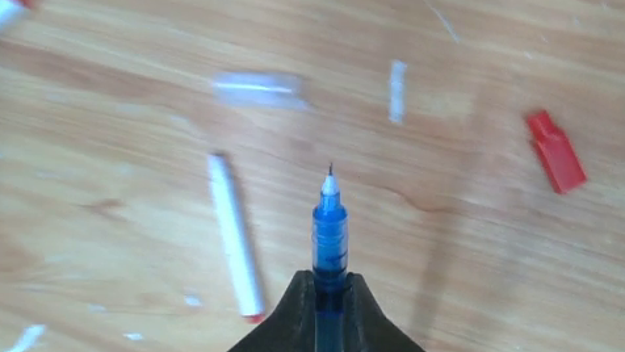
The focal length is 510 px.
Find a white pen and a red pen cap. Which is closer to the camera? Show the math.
White pen: pixel (223, 189), depth: about 24.0 cm
Red pen cap: pixel (553, 147), depth: about 20.3 cm
Comparison: 20.3 < 24.0
Closer to the camera: red pen cap
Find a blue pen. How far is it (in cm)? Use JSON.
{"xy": [328, 216], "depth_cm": 13.5}
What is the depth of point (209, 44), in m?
0.235
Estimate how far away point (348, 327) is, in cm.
10.6
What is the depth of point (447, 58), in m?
0.215
